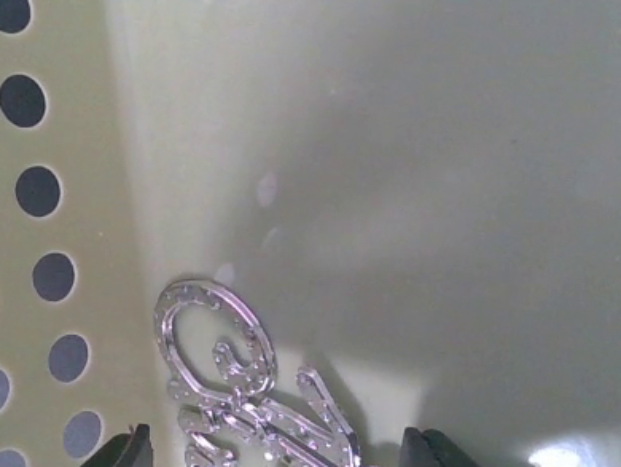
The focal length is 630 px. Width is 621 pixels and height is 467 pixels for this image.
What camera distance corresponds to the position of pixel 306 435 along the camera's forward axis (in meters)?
0.109

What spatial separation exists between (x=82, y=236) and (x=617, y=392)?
0.282 ft

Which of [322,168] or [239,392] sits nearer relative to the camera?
[322,168]

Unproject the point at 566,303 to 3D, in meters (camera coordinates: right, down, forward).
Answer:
(0.031, 0.009, 0.079)

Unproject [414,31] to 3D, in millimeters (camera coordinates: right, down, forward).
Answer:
(13, -26, 81)

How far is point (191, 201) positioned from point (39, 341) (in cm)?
3.6

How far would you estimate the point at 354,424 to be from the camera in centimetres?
10.2

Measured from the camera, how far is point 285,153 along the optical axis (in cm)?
9.7

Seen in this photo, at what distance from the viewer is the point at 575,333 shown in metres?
0.079

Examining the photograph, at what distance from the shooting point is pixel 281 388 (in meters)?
0.110

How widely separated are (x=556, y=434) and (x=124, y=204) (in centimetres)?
8.1

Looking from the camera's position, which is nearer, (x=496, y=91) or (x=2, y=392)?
(x=496, y=91)

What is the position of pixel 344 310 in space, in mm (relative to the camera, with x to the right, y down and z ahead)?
(5, 12, 98)

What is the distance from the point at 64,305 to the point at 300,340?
0.137ft

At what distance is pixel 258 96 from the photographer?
0.098 metres

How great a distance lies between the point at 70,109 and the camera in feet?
0.347

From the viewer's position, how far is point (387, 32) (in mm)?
83

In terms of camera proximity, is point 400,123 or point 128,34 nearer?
point 400,123

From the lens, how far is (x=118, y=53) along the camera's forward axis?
0.365 ft

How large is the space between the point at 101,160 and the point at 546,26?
0.076 metres

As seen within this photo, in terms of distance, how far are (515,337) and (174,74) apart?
6.9cm
